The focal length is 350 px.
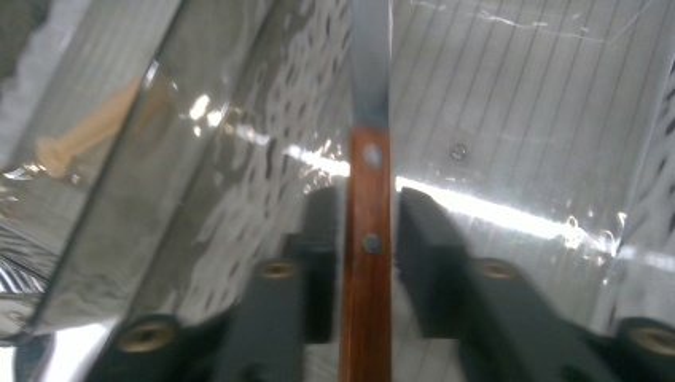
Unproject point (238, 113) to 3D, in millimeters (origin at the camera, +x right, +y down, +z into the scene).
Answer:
(-51, -40, 178)

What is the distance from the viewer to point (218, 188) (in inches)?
7.10

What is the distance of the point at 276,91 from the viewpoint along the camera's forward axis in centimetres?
18.8

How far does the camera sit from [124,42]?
0.220 meters

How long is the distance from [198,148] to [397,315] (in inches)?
4.61

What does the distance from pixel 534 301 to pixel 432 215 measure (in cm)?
3.1

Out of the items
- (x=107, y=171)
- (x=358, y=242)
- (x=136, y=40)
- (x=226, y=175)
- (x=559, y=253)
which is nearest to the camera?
(x=358, y=242)

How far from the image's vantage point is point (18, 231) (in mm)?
203

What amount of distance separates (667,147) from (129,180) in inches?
8.20

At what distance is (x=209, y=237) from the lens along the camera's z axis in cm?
18.1

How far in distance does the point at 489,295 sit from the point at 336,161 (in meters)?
0.126

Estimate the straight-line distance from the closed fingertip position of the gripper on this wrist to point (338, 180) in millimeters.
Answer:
67

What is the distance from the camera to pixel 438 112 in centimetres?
17.4

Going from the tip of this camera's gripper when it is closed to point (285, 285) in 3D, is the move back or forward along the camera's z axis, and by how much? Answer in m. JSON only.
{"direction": "back", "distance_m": 0.047}

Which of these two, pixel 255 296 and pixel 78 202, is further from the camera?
pixel 78 202

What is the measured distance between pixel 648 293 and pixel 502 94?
0.332 feet

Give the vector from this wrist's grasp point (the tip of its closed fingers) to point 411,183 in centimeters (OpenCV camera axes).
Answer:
(2.8, -1.2, 5.7)

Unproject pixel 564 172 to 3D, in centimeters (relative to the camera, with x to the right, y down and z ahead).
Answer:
(10.5, -0.9, 15.8)

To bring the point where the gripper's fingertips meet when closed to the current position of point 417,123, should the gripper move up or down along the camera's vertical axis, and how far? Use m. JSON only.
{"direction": "up", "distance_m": 0.043}

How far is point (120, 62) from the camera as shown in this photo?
217mm

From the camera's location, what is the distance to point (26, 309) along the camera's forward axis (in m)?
0.126

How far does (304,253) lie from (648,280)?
0.130 m

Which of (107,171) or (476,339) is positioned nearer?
(476,339)

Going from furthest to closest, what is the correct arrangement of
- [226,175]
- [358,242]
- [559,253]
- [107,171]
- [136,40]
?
[136,40], [226,175], [559,253], [107,171], [358,242]

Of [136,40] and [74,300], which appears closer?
[74,300]

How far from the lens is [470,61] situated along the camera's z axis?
17.6 centimetres

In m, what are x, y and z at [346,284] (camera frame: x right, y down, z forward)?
(0.003, 0.023, 0.086)
